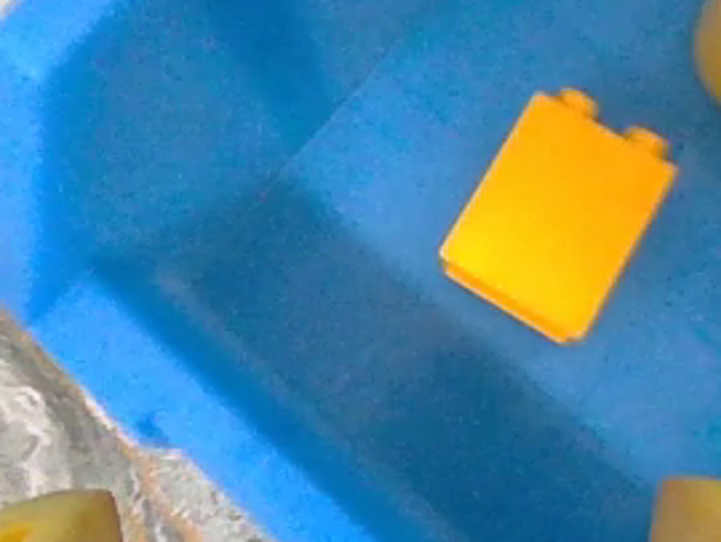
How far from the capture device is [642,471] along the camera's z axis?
225mm

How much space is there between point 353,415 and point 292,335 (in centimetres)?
2.2

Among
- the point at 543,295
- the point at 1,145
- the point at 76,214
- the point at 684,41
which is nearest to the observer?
the point at 1,145

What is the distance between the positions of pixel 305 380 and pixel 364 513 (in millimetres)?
56

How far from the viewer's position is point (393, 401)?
0.233 m

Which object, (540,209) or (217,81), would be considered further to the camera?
(540,209)

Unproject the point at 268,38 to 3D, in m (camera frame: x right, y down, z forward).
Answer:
(-0.016, -0.040, 0.179)

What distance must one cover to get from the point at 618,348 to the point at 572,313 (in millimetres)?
35

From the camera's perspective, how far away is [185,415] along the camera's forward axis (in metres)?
0.182

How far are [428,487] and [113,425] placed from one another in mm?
72

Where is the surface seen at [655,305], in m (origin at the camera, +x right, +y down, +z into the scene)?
(0.065, 0.007, 0.229)

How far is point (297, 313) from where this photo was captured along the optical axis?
23.7cm

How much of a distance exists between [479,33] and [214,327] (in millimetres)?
91

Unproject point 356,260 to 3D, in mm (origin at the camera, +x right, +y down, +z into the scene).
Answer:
(-1, -3, 237)

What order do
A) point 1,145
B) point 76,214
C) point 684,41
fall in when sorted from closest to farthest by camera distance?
point 1,145 → point 76,214 → point 684,41

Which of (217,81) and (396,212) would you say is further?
(396,212)

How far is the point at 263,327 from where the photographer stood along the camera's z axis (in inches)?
9.33

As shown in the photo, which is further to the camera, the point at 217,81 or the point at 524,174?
the point at 524,174

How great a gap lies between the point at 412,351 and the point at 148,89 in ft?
0.328

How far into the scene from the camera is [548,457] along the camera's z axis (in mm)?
228

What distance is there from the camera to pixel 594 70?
237 mm

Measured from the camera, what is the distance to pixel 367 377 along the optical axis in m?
0.234

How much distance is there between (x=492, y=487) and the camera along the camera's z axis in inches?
8.99
